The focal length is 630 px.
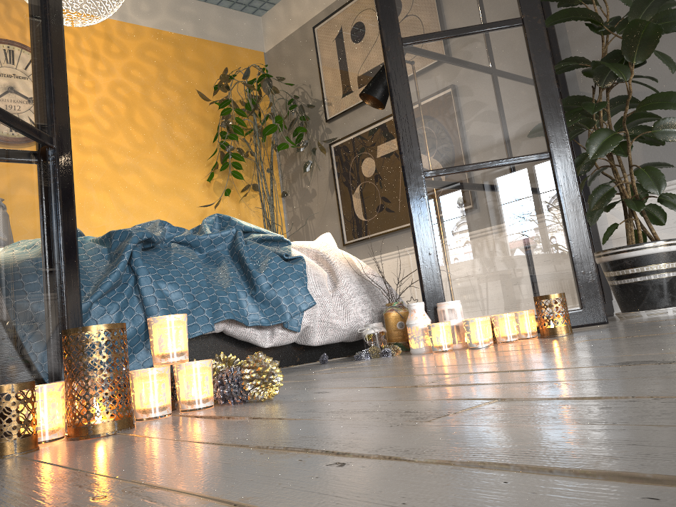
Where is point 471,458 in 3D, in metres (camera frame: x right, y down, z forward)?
(0.11, 0.17, 0.54)

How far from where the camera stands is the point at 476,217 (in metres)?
2.39

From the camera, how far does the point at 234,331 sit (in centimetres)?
228

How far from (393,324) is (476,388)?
1.44 meters

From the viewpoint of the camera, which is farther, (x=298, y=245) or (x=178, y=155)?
(x=178, y=155)

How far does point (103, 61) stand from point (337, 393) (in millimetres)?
4052

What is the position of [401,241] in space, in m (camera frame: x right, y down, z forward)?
(0.44, -0.09, 4.36)

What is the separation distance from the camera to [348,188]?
4.72 meters

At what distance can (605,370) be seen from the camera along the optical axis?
104cm

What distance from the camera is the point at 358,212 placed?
465 centimetres

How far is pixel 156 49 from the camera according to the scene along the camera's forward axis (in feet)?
15.9

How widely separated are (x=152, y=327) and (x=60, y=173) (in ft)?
1.69

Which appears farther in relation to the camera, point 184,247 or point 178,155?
point 178,155

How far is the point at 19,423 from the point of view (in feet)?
3.50

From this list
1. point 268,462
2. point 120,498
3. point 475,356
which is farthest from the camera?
point 475,356

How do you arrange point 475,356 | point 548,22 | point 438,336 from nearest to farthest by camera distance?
point 475,356, point 438,336, point 548,22

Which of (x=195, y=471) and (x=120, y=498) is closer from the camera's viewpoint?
(x=120, y=498)

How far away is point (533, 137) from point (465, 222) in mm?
418

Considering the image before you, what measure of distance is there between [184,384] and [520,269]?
1.47 meters

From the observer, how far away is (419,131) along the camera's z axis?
245cm

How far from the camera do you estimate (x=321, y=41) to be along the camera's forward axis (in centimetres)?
491

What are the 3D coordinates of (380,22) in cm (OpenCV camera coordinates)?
(17, -93, 249)

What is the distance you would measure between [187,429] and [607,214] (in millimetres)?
2795
